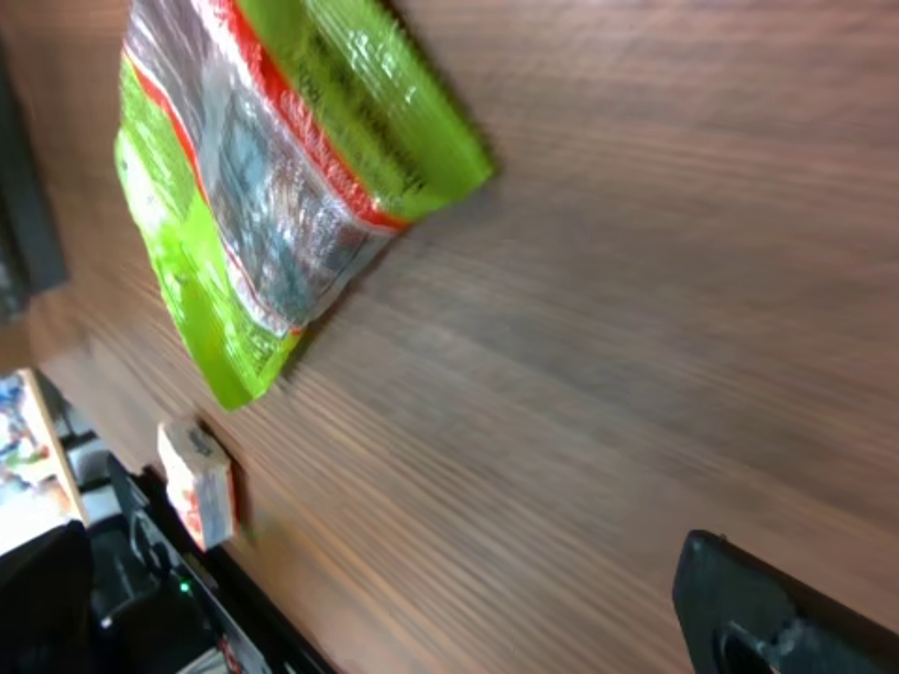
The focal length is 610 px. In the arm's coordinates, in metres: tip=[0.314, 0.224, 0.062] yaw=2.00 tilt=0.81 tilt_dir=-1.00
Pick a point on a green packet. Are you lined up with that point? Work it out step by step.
Green packet: pixel (296, 143)
Going straight down, the gripper lands at: (620, 373)
Error right in the image ≈ -0.087 m
Error up in the image ≈ 0.041 m
Image right, in the arm's axes = (cos(yaw), sin(yaw)) = (cos(2.00), sin(2.00)) = (-0.416, 0.909)
Image up, in the arm's axes = (-sin(yaw), cos(yaw)) = (-0.909, -0.416)
Move = error right × image right + error up × image up = -0.087 × (-0.416, 0.909) + 0.041 × (-0.909, -0.416) = (-0.001, -0.096) m
New position = tip + move = (0.314, 0.224) + (-0.001, -0.096) = (0.313, 0.128) m
Distance to move = √((-0.001)² + (-0.096)²) = 0.096 m
Lined up (within 0.02 m)? 0.096 ≥ 0.02, so no
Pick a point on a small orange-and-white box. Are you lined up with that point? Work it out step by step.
Small orange-and-white box: pixel (195, 461)
Going straight down, the gripper lands at: (620, 373)
Error right in the image ≈ -0.225 m
Error up in the image ≈ -0.167 m
Image right, in the arm's axes = (cos(yaw), sin(yaw)) = (cos(2.00), sin(2.00)) = (-0.416, 0.909)
Image up, in the arm's axes = (-sin(yaw), cos(yaw)) = (-0.909, -0.416)
Move = error right × image right + error up × image up = -0.225 × (-0.416, 0.909) + (-0.167) × (-0.909, -0.416) = (0.245, -0.135) m
New position = tip + move = (0.314, 0.224) + (0.245, -0.135) = (0.559, 0.089) m
Distance to move = √(0.245² + (-0.135)²) = 0.280 m
Lined up (within 0.02 m)? 0.280 ≥ 0.02, so no
